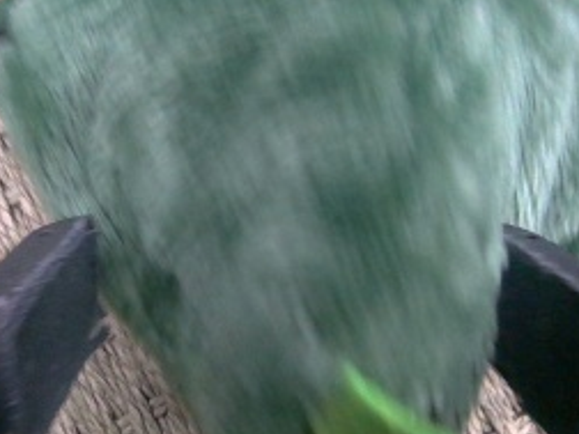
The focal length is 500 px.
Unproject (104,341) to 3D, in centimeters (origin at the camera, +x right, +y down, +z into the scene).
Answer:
(-5.6, 3.7, 14.5)

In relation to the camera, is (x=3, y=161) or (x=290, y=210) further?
(x=3, y=161)

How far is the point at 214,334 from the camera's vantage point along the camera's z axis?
0.307 ft

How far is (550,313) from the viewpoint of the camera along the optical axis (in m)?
0.080

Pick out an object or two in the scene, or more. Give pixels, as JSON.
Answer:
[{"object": "toy", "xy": [322, 171]}]

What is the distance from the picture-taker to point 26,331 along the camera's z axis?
0.065 m

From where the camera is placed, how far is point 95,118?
106 millimetres

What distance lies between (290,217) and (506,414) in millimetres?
106

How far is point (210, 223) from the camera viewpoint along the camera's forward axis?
0.108 metres

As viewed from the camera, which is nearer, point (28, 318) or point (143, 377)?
point (28, 318)

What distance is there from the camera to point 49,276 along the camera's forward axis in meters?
0.073

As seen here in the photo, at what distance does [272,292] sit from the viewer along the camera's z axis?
0.277ft

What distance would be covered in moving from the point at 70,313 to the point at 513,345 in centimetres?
7.5

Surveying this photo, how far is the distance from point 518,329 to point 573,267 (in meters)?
0.013

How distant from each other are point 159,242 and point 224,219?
1.6 cm

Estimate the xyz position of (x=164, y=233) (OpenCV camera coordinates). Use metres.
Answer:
(-0.028, 0.004, 0.109)

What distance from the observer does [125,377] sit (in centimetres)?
14.3

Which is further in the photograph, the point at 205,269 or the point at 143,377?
the point at 143,377
